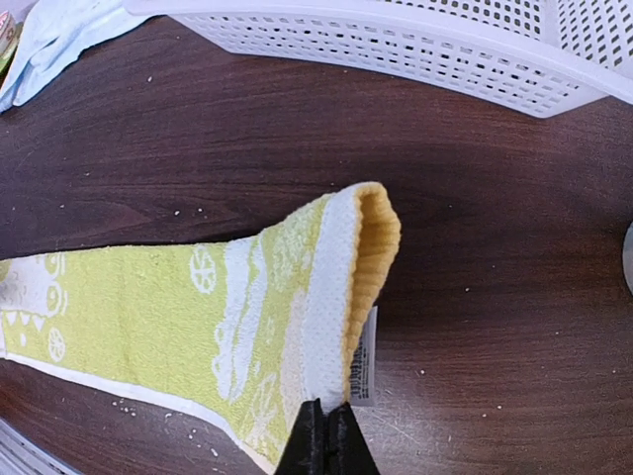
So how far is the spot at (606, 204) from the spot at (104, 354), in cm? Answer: 42.1 cm
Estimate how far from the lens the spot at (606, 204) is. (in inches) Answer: 7.4 in
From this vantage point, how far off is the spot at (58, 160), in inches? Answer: 11.4 in
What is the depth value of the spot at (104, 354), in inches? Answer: 9.2 in
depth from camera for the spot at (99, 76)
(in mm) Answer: 299 mm
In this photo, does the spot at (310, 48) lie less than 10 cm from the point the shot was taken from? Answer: no
